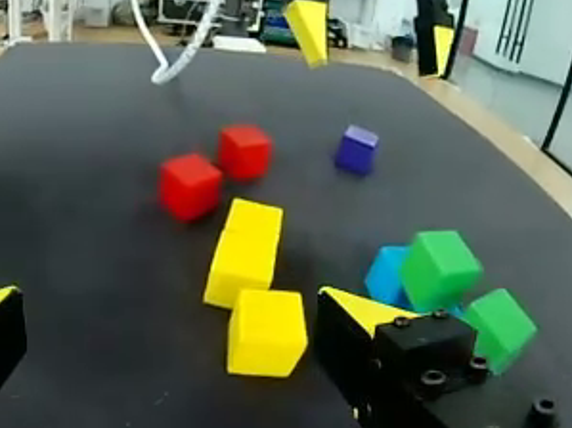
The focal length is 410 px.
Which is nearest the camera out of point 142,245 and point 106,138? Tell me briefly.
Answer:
It's point 142,245.
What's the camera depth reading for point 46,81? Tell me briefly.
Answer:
0.382 metres, roughly.
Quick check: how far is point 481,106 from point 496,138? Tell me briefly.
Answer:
Roughly 0.887 metres.
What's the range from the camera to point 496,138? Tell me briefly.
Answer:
Somewhere near 3.015 metres.
